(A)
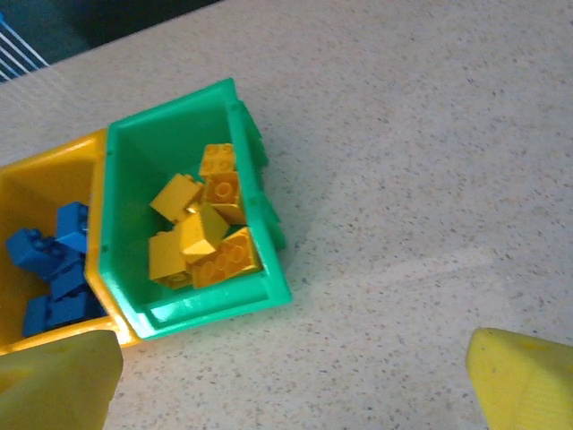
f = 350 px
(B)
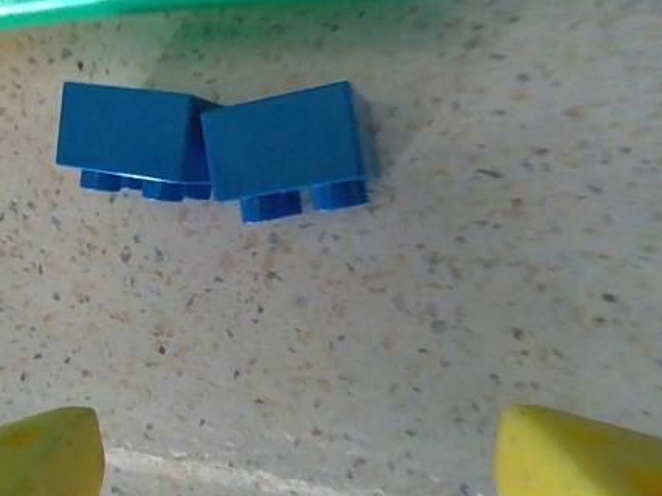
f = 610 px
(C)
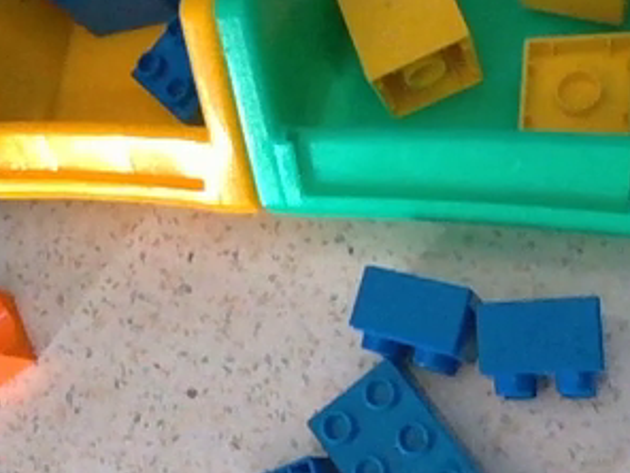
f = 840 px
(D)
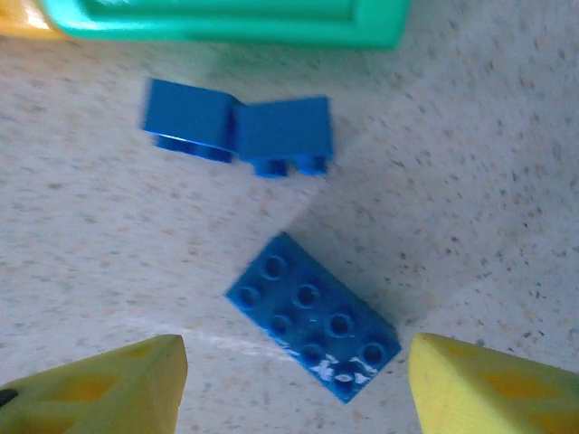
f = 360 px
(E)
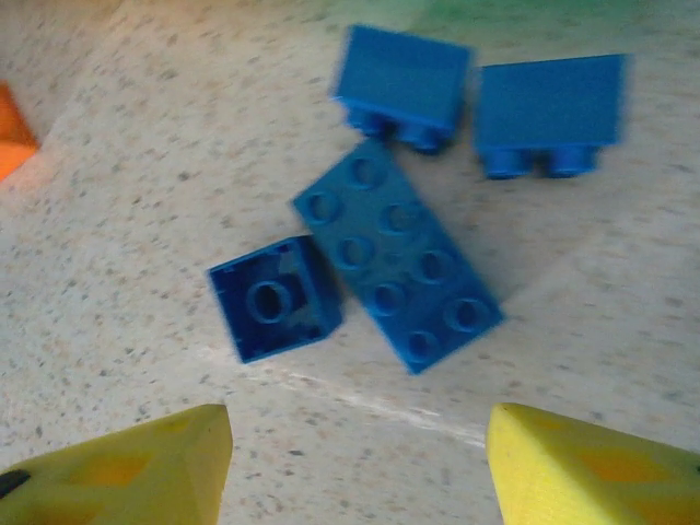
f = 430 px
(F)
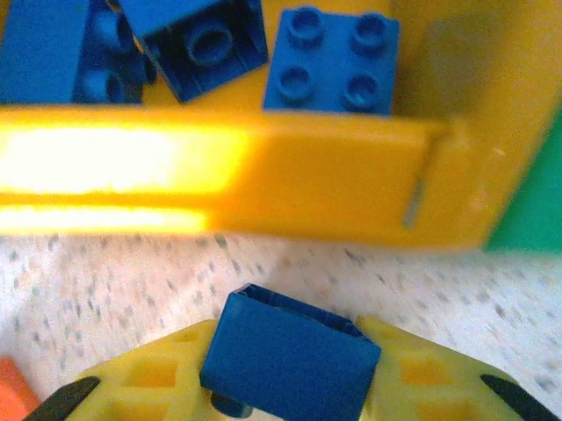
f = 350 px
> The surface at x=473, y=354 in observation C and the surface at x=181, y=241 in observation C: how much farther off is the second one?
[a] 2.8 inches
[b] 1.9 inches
[b]
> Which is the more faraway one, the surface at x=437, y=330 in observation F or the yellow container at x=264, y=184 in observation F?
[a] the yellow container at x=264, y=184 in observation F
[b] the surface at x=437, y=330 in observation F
[b]
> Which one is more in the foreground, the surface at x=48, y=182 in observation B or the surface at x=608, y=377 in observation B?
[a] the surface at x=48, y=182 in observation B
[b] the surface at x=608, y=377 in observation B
[b]
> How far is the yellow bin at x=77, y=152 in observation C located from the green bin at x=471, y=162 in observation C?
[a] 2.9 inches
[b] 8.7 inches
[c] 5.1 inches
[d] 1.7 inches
[c]
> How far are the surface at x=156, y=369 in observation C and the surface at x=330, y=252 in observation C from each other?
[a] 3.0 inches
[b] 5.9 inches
[a]
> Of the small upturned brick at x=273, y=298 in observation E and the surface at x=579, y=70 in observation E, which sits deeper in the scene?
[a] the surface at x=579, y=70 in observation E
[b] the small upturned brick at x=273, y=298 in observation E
[b]
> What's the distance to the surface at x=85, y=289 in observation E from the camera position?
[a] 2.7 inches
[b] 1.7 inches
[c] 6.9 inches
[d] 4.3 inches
[c]
